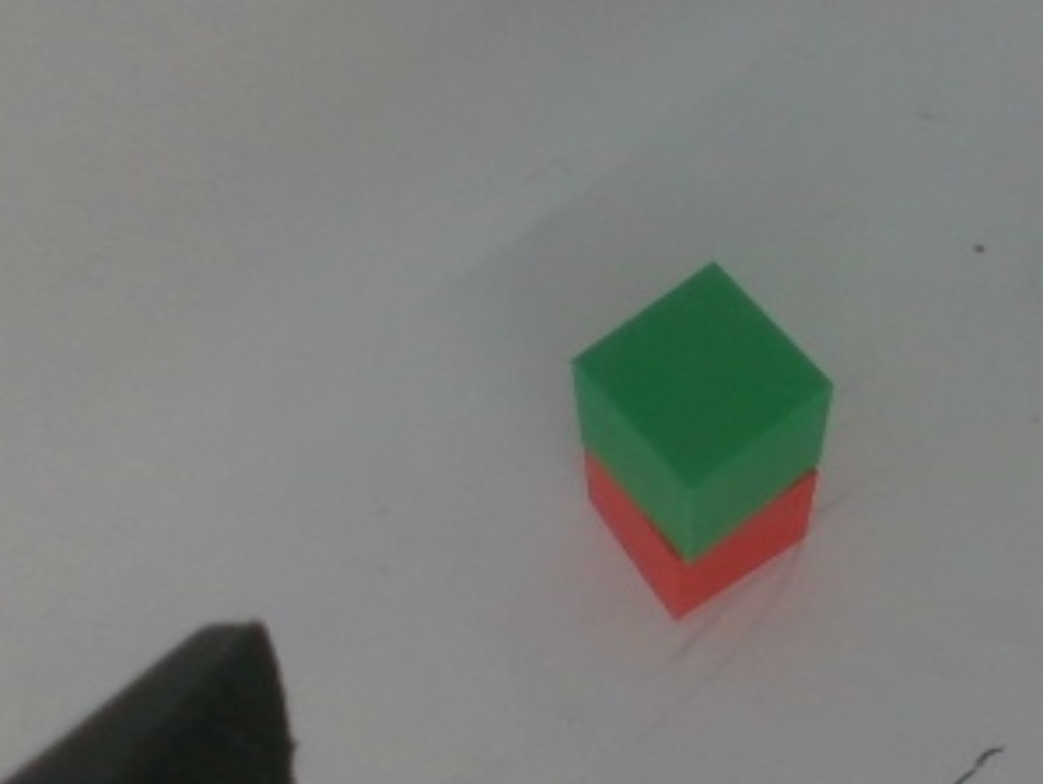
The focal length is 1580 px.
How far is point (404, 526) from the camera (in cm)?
51.4
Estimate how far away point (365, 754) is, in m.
0.474
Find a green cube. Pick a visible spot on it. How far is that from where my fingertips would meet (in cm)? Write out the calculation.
Where the fingertips would meet: pixel (783, 739), depth ≈ 11.9 cm
Green cube: pixel (705, 397), depth ≈ 41.3 cm
Ahead = object depth - fingertip depth = 41.3 - 11.9 = 29.4 cm
Right of the fingertips ≈ -1.0 cm
Down from the fingertips ≈ -1.3 cm
Straight-line distance = √(ahead² + right² + down²) = √(29.4² + (-1.0)² + (-1.3)²) = 29.4 cm
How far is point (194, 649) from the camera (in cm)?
11.3
